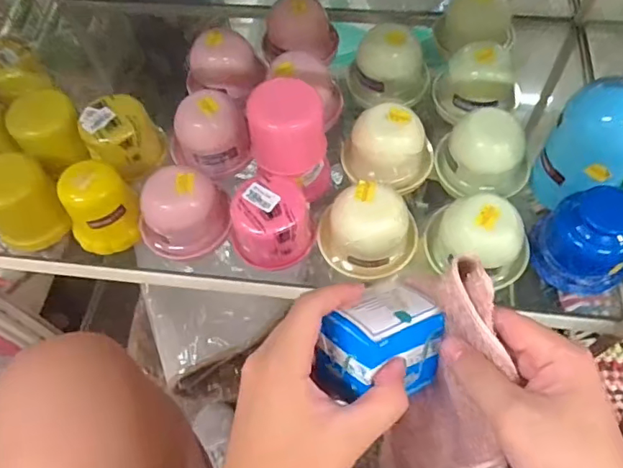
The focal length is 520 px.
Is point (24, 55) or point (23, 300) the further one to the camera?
point (23, 300)

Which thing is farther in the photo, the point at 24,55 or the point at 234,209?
the point at 24,55

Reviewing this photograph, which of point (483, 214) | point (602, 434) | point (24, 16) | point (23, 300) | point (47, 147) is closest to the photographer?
point (602, 434)

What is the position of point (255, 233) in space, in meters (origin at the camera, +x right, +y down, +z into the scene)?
(-0.049, 0.000, 0.462)

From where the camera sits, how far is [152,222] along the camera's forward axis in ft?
1.620

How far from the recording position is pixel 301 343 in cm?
31.0

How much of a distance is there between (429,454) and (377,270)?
168 mm

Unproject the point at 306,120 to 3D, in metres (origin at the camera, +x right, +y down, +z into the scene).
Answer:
(-0.004, -0.105, 0.481)

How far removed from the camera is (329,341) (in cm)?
34.7

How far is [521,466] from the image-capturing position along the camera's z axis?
0.285 m

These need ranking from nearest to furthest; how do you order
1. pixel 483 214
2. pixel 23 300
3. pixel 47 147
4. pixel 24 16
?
pixel 483 214 < pixel 47 147 < pixel 23 300 < pixel 24 16

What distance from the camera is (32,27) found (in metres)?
0.942

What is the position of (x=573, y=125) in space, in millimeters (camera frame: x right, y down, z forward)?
(231, -95, 458)

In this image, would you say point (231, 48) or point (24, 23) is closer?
point (231, 48)

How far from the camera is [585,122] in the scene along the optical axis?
0.446 metres

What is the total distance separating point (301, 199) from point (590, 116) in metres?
0.257

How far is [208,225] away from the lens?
0.506 meters

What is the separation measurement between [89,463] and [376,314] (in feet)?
0.687

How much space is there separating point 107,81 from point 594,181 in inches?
31.30

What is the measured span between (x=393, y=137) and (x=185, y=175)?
199 mm

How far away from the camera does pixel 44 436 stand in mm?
337

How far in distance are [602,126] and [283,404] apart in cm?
34.8

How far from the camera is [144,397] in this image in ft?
1.315
